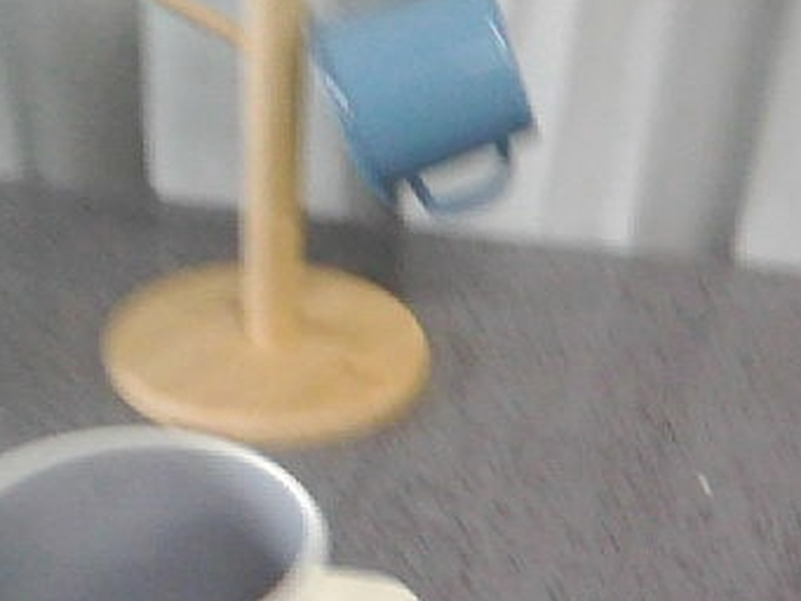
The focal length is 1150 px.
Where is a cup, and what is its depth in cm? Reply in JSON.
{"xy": [421, 80], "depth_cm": 40.9}
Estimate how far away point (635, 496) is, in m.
0.454
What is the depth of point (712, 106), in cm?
60.2
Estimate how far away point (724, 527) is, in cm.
44.4
